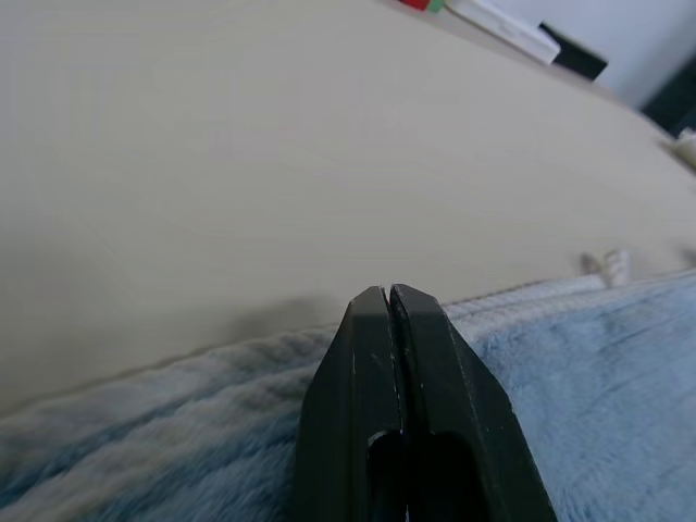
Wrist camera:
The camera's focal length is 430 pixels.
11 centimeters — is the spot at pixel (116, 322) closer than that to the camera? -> yes
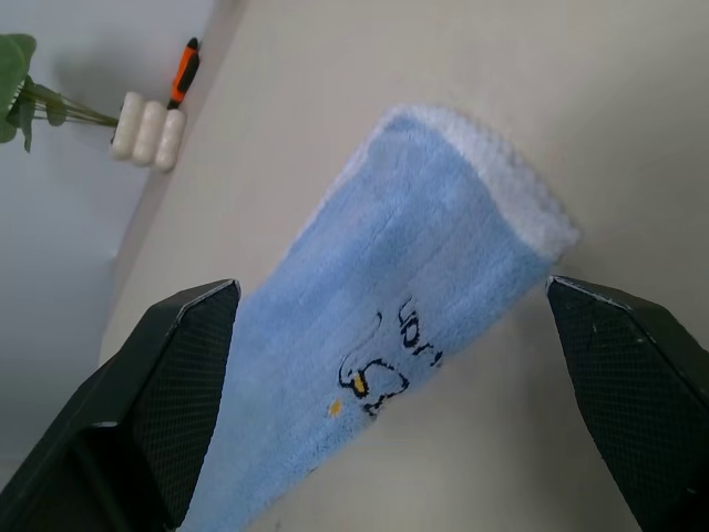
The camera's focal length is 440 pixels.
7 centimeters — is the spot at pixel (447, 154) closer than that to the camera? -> no
